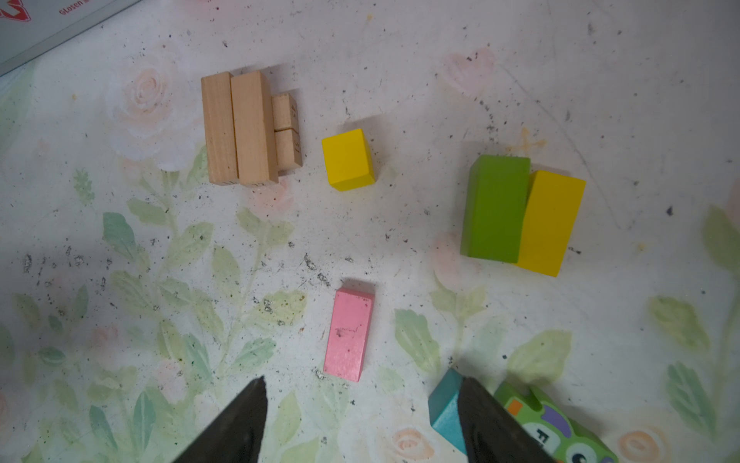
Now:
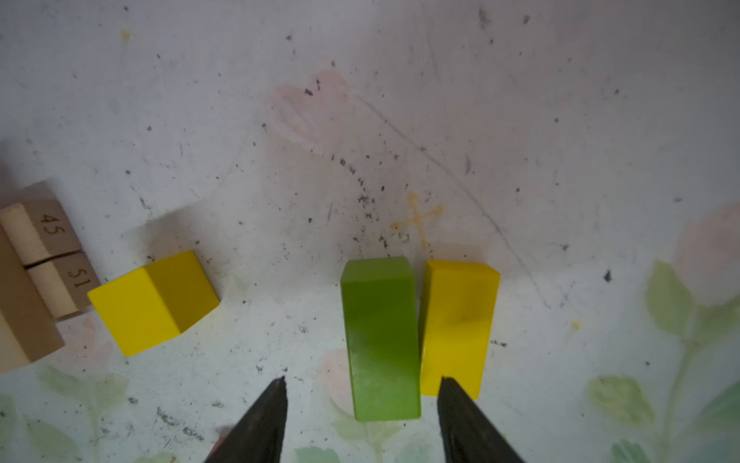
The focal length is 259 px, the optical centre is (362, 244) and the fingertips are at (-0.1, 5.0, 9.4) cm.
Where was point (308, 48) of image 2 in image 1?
[475, 34]
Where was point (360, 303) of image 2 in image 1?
[486, 179]
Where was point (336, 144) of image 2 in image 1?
[480, 91]
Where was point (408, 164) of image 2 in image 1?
[526, 109]
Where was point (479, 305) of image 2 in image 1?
[568, 201]
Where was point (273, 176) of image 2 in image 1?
[433, 105]
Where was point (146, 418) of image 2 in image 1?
[295, 259]
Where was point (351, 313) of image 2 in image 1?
[477, 187]
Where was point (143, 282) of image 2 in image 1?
[359, 136]
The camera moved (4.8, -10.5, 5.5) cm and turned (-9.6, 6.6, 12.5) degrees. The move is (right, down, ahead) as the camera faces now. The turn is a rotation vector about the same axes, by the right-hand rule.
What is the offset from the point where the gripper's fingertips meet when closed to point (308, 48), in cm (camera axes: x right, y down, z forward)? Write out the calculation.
In image 1: (475, 34)
Lens distortion: small, but non-square pixels can throw off triangulation
Estimated depth ≈ 11.1 cm
Right of the camera ≈ -2.3 cm
Down from the camera ≈ -7.9 cm
Offset = (right, down, depth) - fingertips = (-2.3, -7.9, 11.1) - (-0.1, 5.0, 9.4) = (-2.2, -12.9, 1.7) cm
Is that point where the fingertips would close? no
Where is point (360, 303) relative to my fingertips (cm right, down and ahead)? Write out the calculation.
In image 1: (486, 179)
Lens distortion: small
With the camera's turn undone = (486, 179) rotated by (9.6, -6.6, -12.5) degrees = (436, 112)
Shift in y = 112 - 303 = -191 px
Pixels from centre = 112 - 244 = -132 px
Depth = (focal length × move down - pixels from centre × move ahead) / shift = (259 × (-10.5) - (-132) × 5.5) / (-191) = (-2719.5 - (-726)) / (-191) = -1993.5 / (-191) = 10.4 cm
Right of the camera ≈ -0.1 cm
Down from the camera ≈ 2.2 cm
Offset = (right, down, depth) - fingertips = (-0.1, 2.2, 10.4) - (-0.1, 5.0, 9.4) = (0.0, -2.8, 1.0) cm
Is that point where the fingertips would close? no
